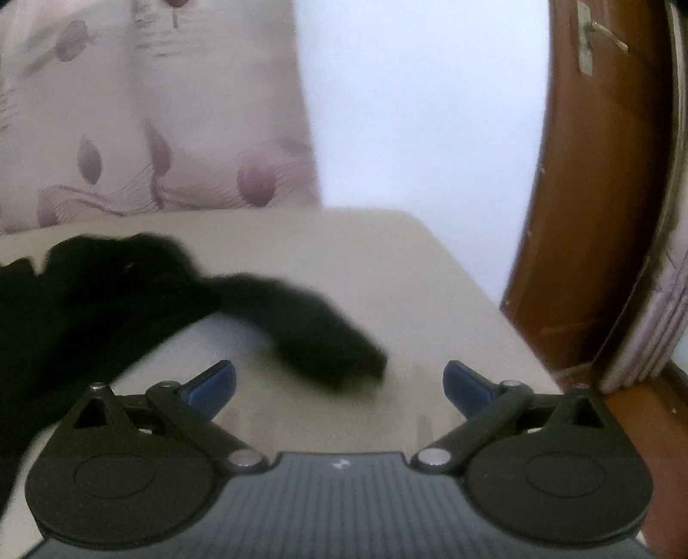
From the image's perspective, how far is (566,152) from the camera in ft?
1.672

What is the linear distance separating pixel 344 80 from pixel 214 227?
0.296m

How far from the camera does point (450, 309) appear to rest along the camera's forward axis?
26.2cm

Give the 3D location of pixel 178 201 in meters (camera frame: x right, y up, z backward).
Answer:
(-0.258, 0.138, -0.448)

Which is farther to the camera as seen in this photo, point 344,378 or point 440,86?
point 440,86

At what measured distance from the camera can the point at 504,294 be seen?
67.0 cm

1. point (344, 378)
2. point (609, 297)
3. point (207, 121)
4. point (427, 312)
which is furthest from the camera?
point (609, 297)

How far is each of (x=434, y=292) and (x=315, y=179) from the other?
11.71 inches

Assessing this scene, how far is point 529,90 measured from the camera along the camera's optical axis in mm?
452

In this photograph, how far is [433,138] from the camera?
0.484 m

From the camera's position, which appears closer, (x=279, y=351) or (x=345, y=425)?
(x=345, y=425)

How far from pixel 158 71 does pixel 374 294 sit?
0.422m

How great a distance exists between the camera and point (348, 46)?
39.2cm

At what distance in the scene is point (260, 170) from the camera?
460mm

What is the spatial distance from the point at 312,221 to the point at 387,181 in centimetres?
17.4

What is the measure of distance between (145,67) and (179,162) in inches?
6.47

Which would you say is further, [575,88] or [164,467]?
[575,88]

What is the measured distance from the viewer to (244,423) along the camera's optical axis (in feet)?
0.522

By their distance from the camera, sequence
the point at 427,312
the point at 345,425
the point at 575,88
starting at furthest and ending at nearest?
the point at 575,88 > the point at 427,312 > the point at 345,425

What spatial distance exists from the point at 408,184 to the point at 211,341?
16.77 inches

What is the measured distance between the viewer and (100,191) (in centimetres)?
42.6

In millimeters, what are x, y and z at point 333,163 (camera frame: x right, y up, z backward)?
(-12, 199, -484)

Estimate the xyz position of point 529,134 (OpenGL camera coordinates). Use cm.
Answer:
(36.9, 30.0, -49.5)
